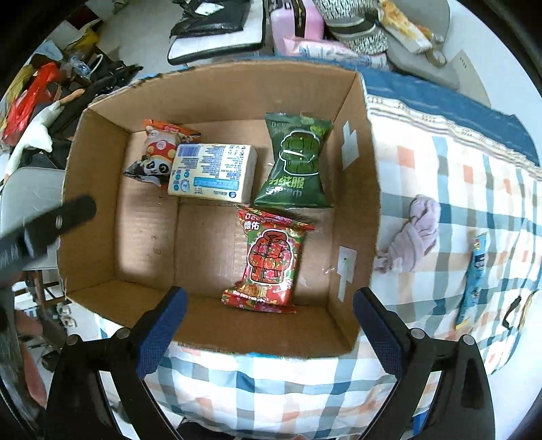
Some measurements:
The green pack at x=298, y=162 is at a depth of 0.198 m.
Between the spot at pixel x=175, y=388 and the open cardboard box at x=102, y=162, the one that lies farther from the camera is the spot at pixel x=175, y=388.
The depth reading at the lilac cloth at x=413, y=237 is 0.203 m.
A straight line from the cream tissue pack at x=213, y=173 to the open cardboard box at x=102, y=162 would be 0.186 m long.
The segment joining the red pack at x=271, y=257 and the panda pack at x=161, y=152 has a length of 0.170 m.
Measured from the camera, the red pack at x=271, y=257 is 0.212 m away.
